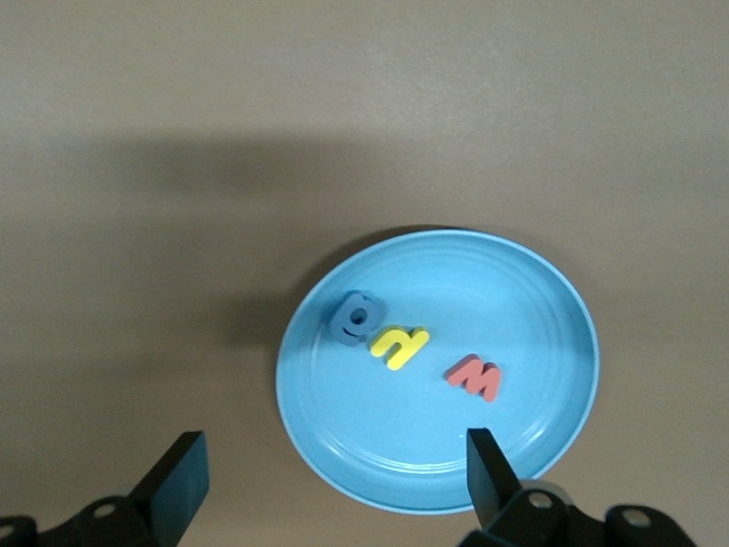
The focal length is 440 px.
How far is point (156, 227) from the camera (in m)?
0.258
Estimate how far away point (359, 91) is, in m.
0.240
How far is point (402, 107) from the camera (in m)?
0.244
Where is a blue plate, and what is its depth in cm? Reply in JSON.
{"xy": [381, 432], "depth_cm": 29.8}
